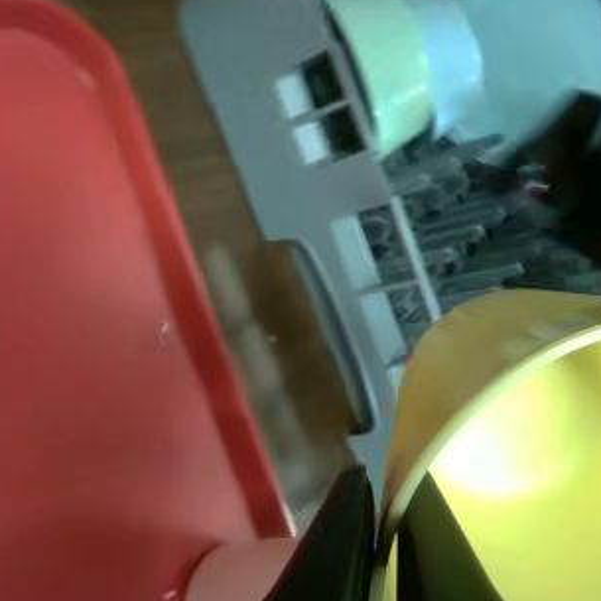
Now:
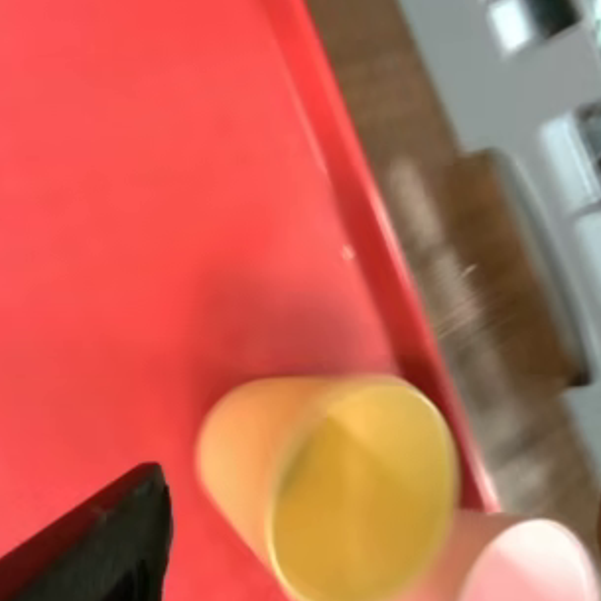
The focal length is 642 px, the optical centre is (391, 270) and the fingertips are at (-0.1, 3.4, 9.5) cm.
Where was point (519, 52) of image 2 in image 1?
[315, 166]
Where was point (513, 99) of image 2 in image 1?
[309, 202]
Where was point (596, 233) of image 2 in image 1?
[373, 306]
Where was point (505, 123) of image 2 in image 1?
[302, 219]
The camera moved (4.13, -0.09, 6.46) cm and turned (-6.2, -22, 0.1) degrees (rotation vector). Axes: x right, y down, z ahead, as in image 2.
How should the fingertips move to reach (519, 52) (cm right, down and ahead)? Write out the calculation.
Same point in image 1: (315, 166)
Lens distortion: small
Without the rotation = (315, 166) rotated by (6.2, 22, -0.1) degrees = (567, 88)
Parallax in x = 567 − 519 = 48 px
Pixels from centre = 567 − 391 = 176 px
Depth = (focal length × move right − pixels from centre × move ahead) ÷ parallax = (642 × 4.13 − 176 × 6.46) ÷ 48 = (2651.46 − 1136.96) ÷ 48 = 1514.5 ÷ 48 = 31.6 cm
Right of the camera = (x − centre x) × depth ÷ focal length = (519 − 391) × 31.6 ÷ 642 = 6.3 cm
Down from the camera = (y − centre y) × depth ÷ focal length = (52 − 270) × 31.6 ÷ 642 = -10.7 cm
Offset = (right, down, depth) − fingertips = (6.3, -10.7, 31.6) − (-0.1, 3.4, 9.5) = (6.4, -14.1, 22.1) cm
If I closed now, would that point be between the fingertips? no
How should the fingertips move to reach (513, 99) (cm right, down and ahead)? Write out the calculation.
Same point in image 1: (309, 202)
Lens distortion: small
Without the rotation = (309, 202) rotated by (6.2, 22, -0.1) degrees = (561, 127)
Parallax in x = 561 − 513 = 48 px
Pixels from centre = 561 − 391 = 170 px
Depth = (focal length × move right − pixels from centre × move ahead) ÷ parallax = (642 × 4.13 − 170 × 6.46) ÷ 48 = (2651.46 − 1098.2) ÷ 48 = 1553.26 ÷ 48 = 32.4 cm
Right of the camera = (x − centre x) × depth ÷ focal length = (513 − 391) × 32.4 ÷ 642 = 6.2 cm
Down from the camera = (y − centre y) × depth ÷ focal length = (99 − 270) × 32.4 ÷ 642 = -8.6 cm
Offset = (right, down, depth) − fingertips = (6.2, -8.6, 32.4) − (-0.1, 3.4, 9.5) = (6.3, -12.0, 22.9) cm
If I closed now, would that point be between the fingertips? no
